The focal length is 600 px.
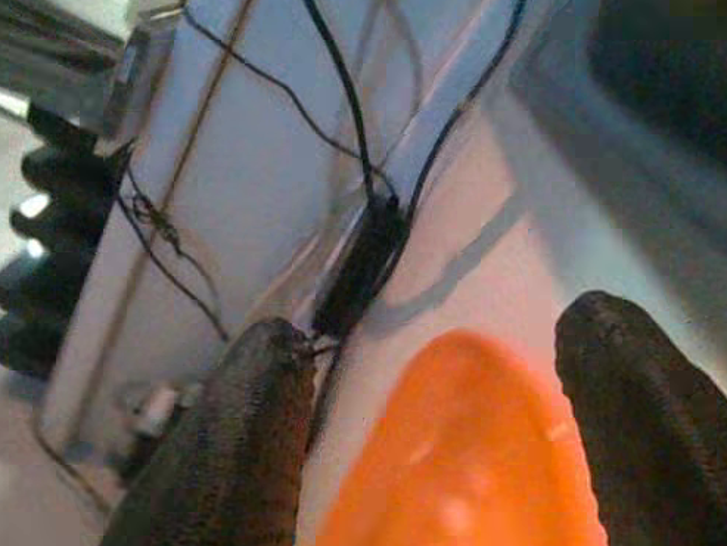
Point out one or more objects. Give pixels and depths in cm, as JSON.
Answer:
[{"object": "plate", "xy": [462, 534], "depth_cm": 20.2}]

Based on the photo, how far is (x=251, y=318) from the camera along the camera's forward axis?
607mm

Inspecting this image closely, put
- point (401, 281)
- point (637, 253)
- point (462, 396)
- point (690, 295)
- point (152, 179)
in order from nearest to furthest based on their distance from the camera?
1. point (690, 295)
2. point (637, 253)
3. point (462, 396)
4. point (401, 281)
5. point (152, 179)

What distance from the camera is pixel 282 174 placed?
0.530m

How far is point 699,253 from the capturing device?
165 millimetres

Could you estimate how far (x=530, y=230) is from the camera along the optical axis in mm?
279

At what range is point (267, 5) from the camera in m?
0.461

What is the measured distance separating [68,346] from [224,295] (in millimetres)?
182

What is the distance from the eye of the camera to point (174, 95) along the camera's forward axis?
0.495 metres

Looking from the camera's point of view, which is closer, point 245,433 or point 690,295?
point 245,433

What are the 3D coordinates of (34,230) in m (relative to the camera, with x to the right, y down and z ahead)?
(-0.352, -0.044, 0.654)

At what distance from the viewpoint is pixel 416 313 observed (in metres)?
0.373

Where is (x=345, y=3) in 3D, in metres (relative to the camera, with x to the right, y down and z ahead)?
(-0.013, -0.205, 0.462)

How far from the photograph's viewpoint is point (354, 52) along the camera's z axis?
48.2 centimetres

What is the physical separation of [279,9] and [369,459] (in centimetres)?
34.8

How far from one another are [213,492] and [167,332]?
0.603 metres

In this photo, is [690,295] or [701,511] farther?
[690,295]

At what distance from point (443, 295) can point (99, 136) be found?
1.021 feet
